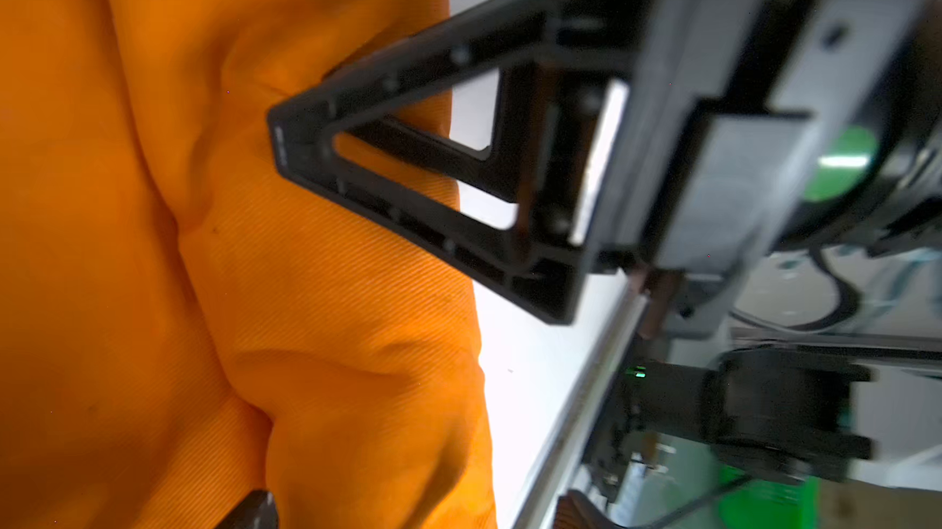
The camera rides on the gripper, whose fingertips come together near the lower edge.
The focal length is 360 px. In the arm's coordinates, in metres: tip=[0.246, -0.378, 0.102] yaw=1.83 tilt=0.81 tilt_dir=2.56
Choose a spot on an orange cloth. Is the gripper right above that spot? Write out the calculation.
Orange cloth: pixel (180, 338)
Going straight down, the gripper lands at: (405, 494)
Gap right in the image ≈ -0.047 m
Gap up in the image ≈ 0.039 m
Image right, in the arm's axes = (cos(yaw), sin(yaw)) = (cos(1.83), sin(1.83)) = (-0.256, 0.967)
Image up, in the arm's axes = (-sin(yaw), cos(yaw)) = (-0.967, -0.256)
Move = gap right · image right + gap up · image up = -0.047 · (-0.256, 0.967) + 0.039 · (-0.967, -0.256) = (-0.026, -0.055) m
New position = tip + move = (0.246, -0.378) + (-0.026, -0.055) = (0.220, -0.433) m
Distance to move = √((-0.026)² + (-0.055)²) = 0.061 m
Lined up (within 0.02 m)? 0.061 ≥ 0.02, so no
